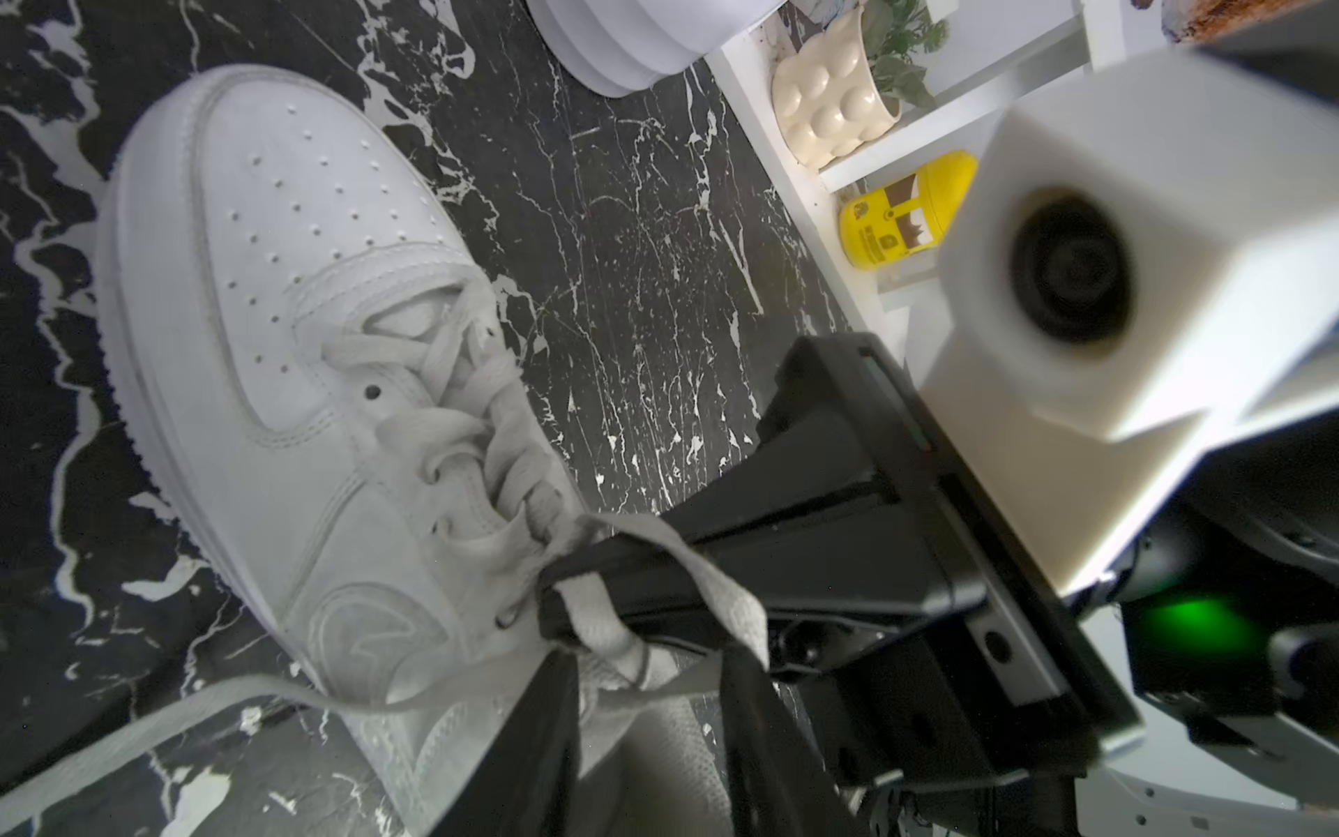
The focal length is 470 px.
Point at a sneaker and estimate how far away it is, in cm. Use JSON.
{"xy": [351, 460], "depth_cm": 12.0}
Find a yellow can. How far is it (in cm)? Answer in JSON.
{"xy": [895, 222], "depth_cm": 45.0}
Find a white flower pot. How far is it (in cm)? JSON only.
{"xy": [834, 114], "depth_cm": 40.0}
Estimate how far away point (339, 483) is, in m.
0.119
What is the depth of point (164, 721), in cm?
13.2
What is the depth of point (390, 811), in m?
0.167
